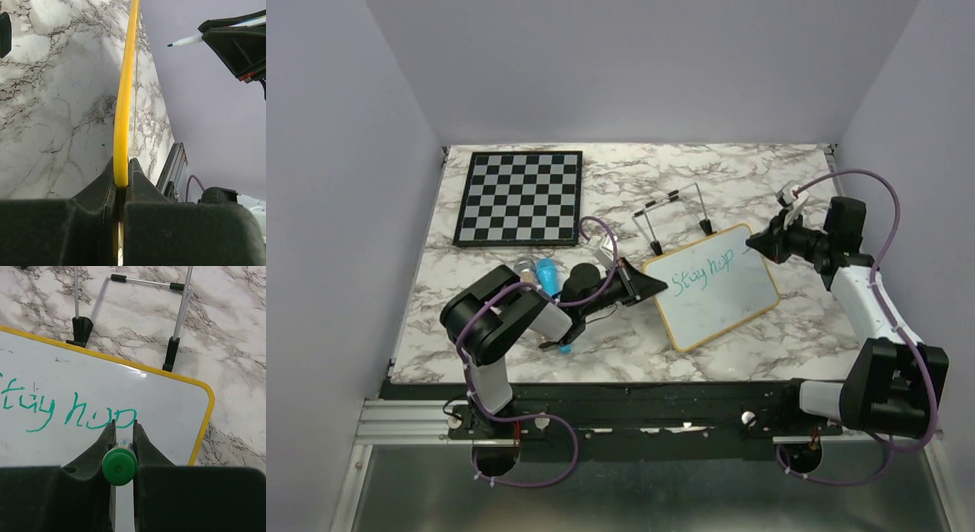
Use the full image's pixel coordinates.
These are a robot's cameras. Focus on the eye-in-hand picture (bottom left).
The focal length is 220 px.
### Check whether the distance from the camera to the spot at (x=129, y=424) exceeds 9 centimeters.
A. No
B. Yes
B. Yes

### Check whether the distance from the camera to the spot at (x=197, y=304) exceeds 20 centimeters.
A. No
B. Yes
B. Yes

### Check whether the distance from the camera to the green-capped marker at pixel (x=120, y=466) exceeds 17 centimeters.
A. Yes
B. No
B. No

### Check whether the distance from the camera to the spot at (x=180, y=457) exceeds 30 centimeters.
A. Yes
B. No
B. No

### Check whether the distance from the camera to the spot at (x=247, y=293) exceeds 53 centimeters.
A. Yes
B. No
B. No

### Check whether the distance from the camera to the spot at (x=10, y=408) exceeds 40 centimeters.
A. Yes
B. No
B. No

